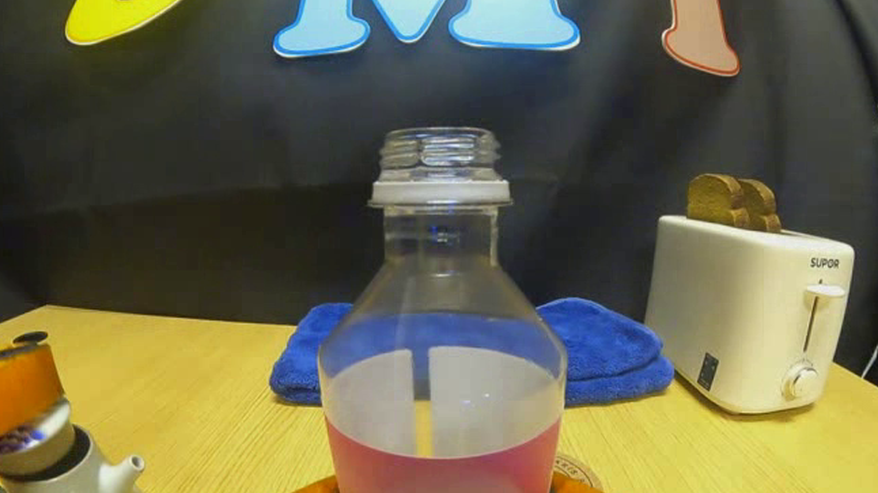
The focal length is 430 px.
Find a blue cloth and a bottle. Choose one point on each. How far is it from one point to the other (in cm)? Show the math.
Blue cloth: at (616, 364), depth ≈ 33.0 cm
Bottle: at (441, 357), depth ≈ 8.0 cm
Gap across the image ≈ 15.4 cm
Depth gap = 33.0 - 8.0 = 25.0 cm
Total distance = √(gap across the image² + depth gap²) = √(15.4² + 25.0²) = 29.4 cm
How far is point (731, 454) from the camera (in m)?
0.233
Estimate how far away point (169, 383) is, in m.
0.336
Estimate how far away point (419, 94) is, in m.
0.422
